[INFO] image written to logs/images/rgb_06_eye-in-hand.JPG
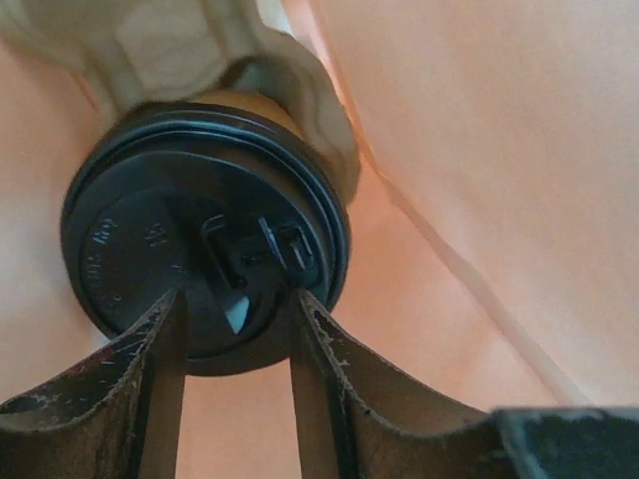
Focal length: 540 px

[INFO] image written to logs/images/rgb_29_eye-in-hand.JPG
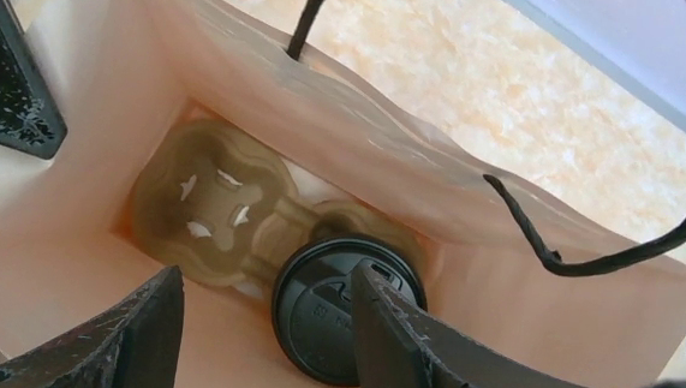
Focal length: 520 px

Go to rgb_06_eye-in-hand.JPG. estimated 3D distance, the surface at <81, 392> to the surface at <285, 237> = 0.084 m
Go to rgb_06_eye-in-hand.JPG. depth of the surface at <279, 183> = 0.146 m
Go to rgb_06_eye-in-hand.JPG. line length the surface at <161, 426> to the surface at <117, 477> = 0.036 m
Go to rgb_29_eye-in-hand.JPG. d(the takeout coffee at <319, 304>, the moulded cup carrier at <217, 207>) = 0.112 m
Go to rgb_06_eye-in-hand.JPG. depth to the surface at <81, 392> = 0.075 m
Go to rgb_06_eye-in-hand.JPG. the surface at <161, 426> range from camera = 0.098 m
